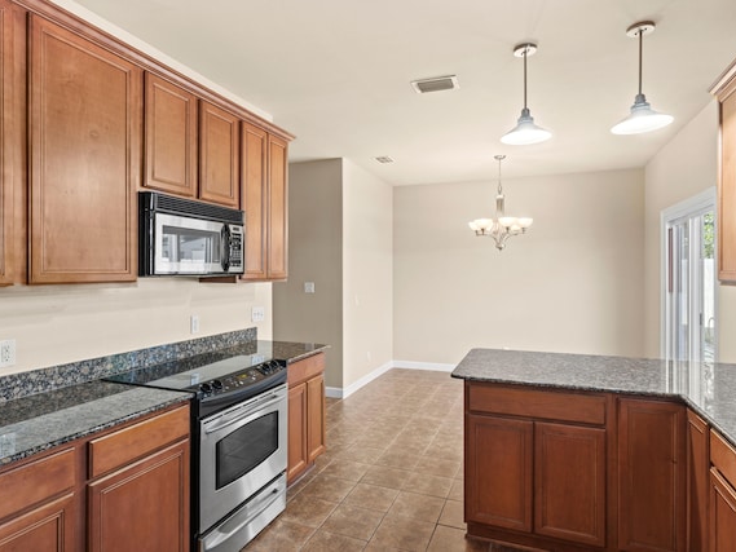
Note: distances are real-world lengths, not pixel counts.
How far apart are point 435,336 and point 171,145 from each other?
5069mm

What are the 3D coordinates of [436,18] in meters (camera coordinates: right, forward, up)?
(0.36, 2.47, 1.35)

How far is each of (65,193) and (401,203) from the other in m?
5.45

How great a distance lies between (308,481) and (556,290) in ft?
14.6

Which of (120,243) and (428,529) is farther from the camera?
(428,529)

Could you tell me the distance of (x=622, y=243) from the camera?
607 centimetres

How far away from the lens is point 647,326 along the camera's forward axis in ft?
19.1

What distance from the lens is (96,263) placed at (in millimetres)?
2117

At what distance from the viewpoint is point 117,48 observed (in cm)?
220

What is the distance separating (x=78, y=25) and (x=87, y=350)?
1525 millimetres

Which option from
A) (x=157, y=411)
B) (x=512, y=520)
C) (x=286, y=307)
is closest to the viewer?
(x=157, y=411)

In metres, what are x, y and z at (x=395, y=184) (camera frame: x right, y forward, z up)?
(0.40, 6.92, 1.35)

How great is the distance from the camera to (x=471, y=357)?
2.98 metres

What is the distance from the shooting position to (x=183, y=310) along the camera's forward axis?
3.02 meters

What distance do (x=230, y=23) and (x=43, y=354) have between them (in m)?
1.92

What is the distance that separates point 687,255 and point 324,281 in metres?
3.70

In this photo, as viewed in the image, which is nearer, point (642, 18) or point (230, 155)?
point (642, 18)

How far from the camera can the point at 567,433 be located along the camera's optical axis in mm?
2356

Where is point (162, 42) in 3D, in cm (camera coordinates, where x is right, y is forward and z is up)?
(-120, 270, 136)

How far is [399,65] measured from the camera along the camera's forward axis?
301cm

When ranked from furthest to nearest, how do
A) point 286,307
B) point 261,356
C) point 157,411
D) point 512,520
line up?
point 286,307, point 261,356, point 512,520, point 157,411

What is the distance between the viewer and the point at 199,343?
3138mm

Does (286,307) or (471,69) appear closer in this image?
(471,69)
